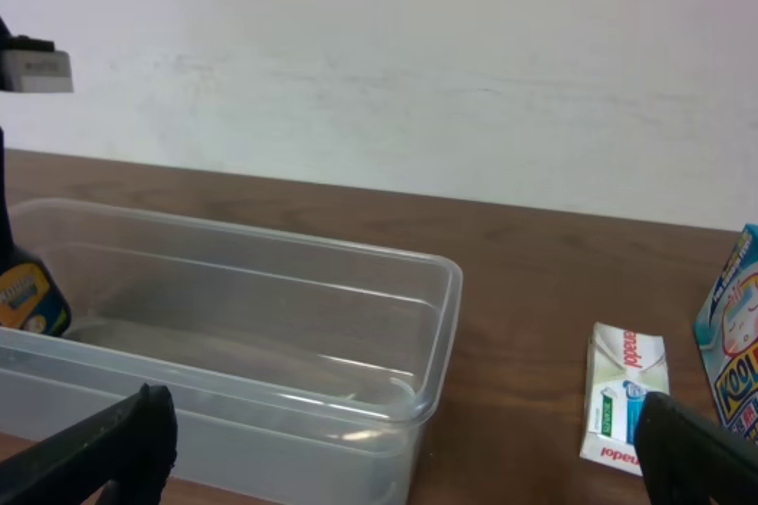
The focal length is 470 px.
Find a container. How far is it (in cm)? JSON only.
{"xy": [438, 273], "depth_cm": 28.9}
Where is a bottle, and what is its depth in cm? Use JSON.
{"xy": [15, 293], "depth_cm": 28.1}
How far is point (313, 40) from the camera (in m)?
0.557
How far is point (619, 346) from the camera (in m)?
0.333
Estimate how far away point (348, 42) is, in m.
0.551
